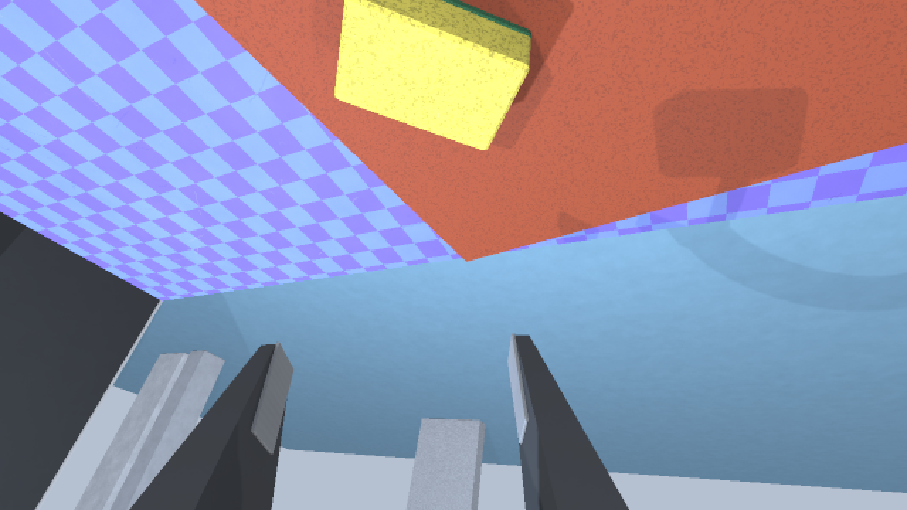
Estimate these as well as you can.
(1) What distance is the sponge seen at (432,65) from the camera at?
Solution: 21.9 centimeters
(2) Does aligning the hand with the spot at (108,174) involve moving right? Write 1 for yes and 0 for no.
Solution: 0
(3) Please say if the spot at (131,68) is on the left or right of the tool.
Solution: left
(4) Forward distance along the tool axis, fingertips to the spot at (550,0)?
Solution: 18.7 centimeters
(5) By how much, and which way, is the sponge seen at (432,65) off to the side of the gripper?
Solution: 0.9 centimeters to the right
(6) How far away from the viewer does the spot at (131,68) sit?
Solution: 29.1 centimeters
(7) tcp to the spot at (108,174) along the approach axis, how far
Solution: 27.9 centimeters
